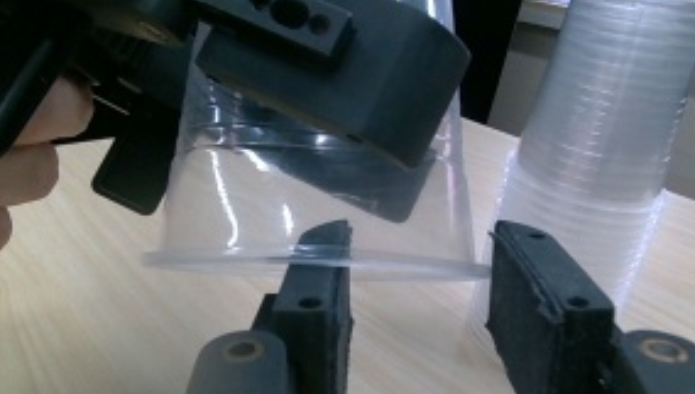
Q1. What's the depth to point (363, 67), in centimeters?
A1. about 8.3 centimeters

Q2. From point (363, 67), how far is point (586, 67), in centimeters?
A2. about 15.3 centimeters

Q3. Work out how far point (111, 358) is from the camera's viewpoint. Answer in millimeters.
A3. about 233 millimeters

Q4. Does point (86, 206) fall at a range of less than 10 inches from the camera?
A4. no

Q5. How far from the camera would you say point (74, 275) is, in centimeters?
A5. about 28.7 centimeters

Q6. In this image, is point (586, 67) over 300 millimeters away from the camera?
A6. no

